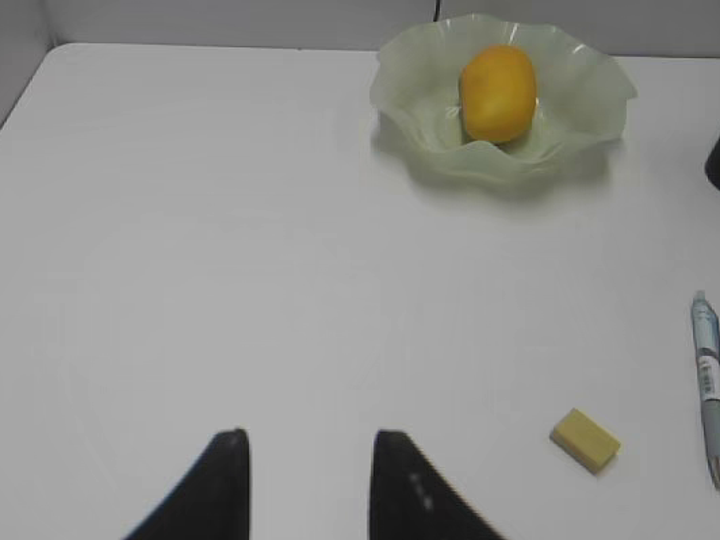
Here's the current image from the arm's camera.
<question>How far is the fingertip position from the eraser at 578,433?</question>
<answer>approx. 31.1 cm</answer>
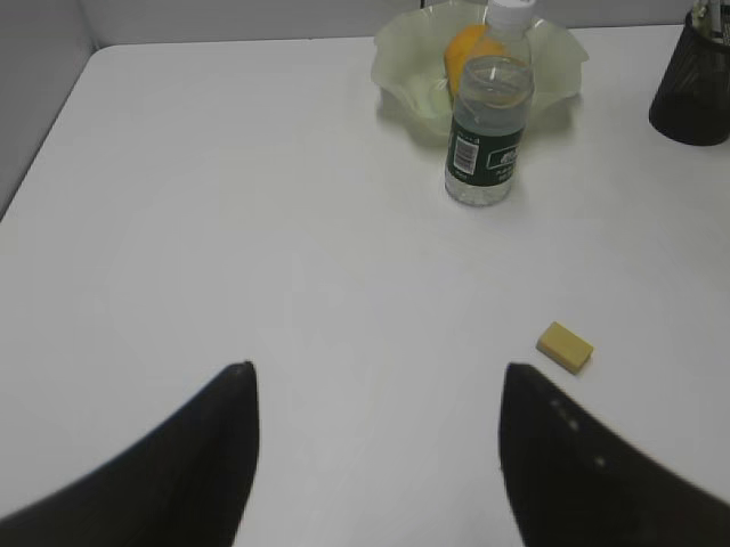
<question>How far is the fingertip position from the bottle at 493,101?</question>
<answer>approx. 34.0 cm</answer>
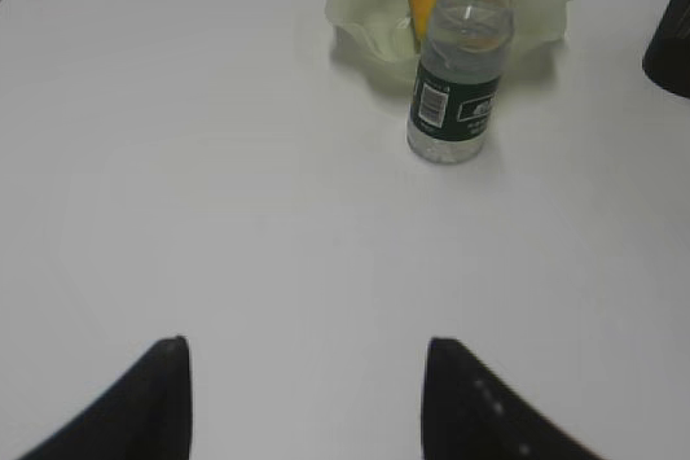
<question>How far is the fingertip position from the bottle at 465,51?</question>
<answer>approx. 34.3 cm</answer>
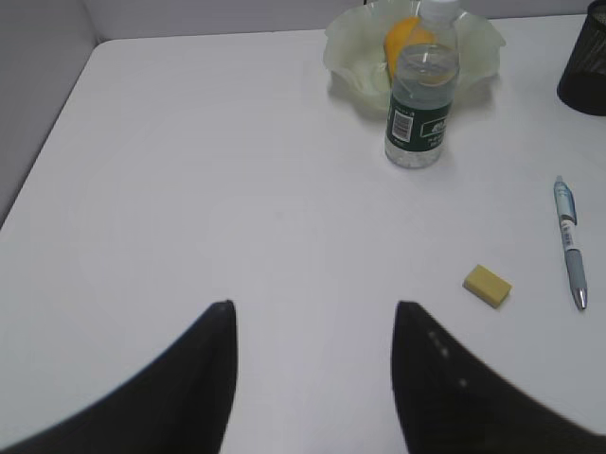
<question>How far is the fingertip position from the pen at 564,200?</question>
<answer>approx. 40.3 cm</answer>
